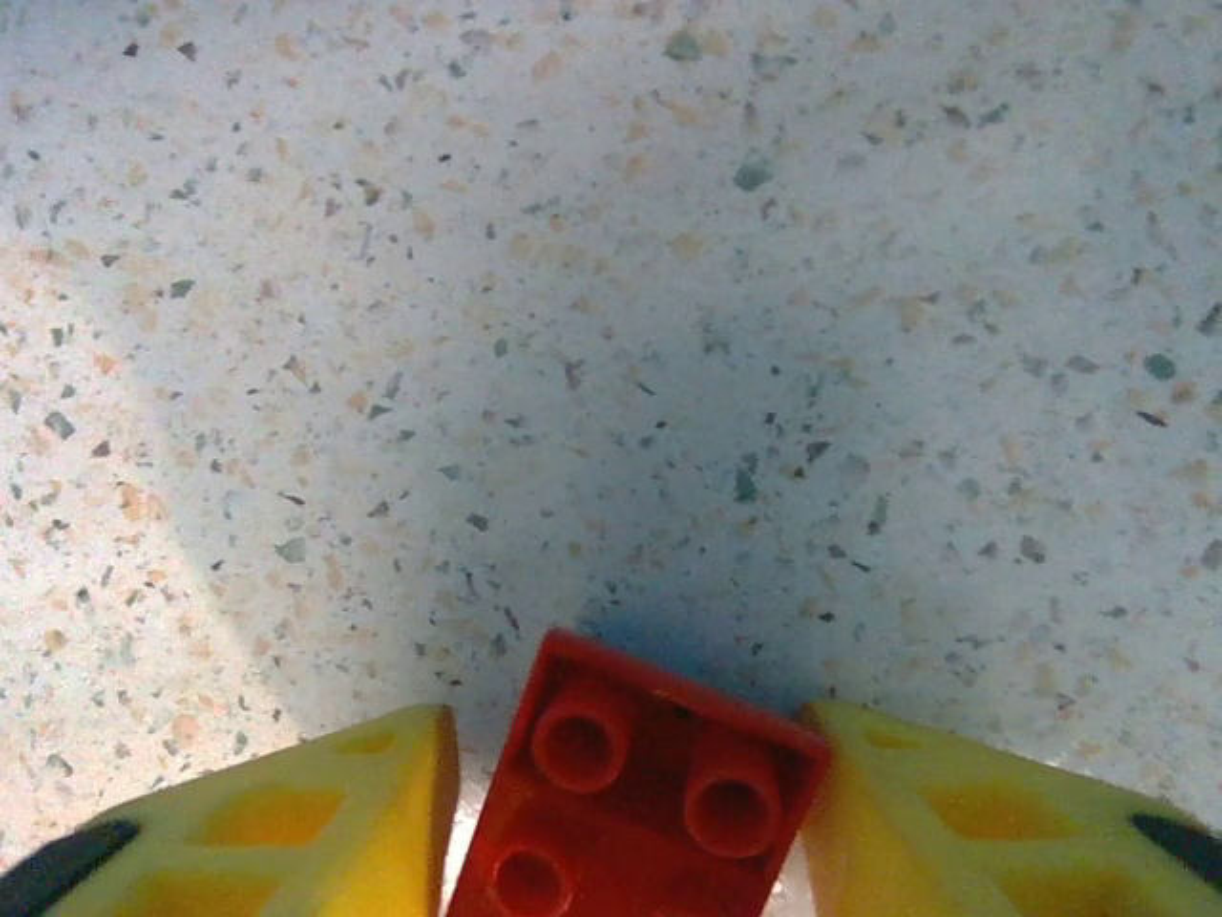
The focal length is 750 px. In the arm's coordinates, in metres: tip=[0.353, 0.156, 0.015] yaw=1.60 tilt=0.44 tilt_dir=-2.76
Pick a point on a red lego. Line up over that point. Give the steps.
Red lego: pixel (652, 797)
Where the gripper would land: (624, 743)
Gap right in the image ≈ 0.004 m
Gap up in the image ≈ -0.003 m
Image right, in the arm's axes = (cos(yaw), sin(yaw)) = (cos(1.60), sin(1.60)) = (-0.029, 1.000)
Image up, in the arm's axes = (-sin(yaw), cos(yaw)) = (-1.000, -0.029)
Move = gap right × image right + gap up × image up = 0.004 × (-0.029, 1.000) + (-0.003) × (-1.000, -0.029) = (0.003, 0.004) m
New position = tip + move = (0.353, 0.156) + (0.003, 0.004) = (0.356, 0.160) m
Distance to move = √(0.003² + 0.004²) = 0.005 m
Lined up before the move (within 0.02 m)? 0.005 < 0.02, so yes
